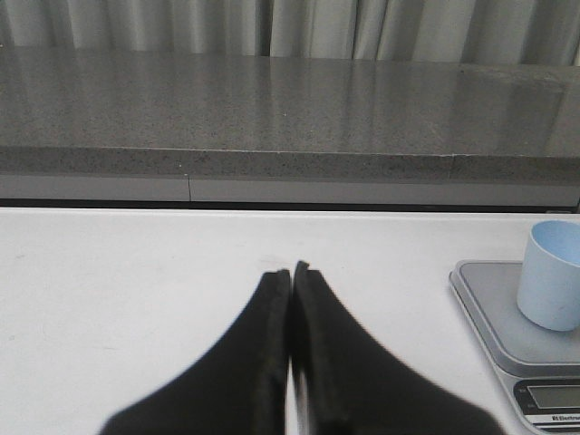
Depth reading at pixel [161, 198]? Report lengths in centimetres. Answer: 65.1
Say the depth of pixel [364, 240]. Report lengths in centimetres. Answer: 60.0
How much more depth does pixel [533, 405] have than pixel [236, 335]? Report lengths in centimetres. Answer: 28.3
